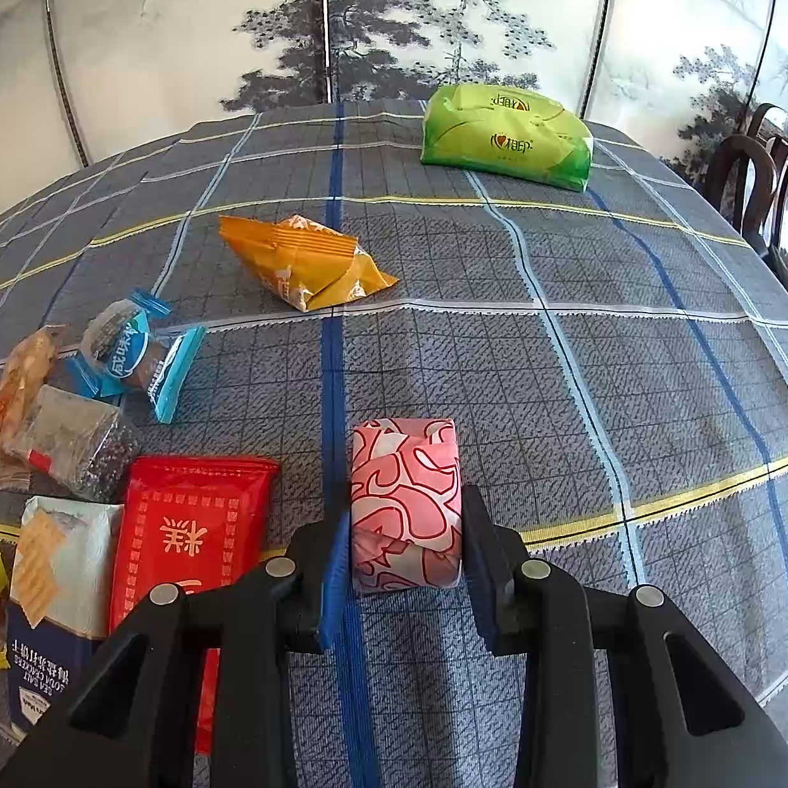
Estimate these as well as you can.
**Question:** If you stood in front of the camera, facing it, which way, left or right, would you turn your head to look straight at the red packet @ (192, 529)?
**Answer:** Right

**Question:** Held up as a printed transparency and seen from its reverse side, which side of the pink patterned packet @ (406, 478) would the blue packet @ (121, 355) be on, right or left?
**Answer:** Right

**Question:** If you walked around to the far side and faced the camera, would the blue packet @ (121, 355) be on your left or right relative to the pink patterned packet @ (406, 478)?
**Answer:** Right

**Question:** In pixel coordinates where y counts downward from the top row, which of the red packet @ (192, 529) or the blue packet @ (121, 355) has the smaller y value?
**Answer:** The blue packet

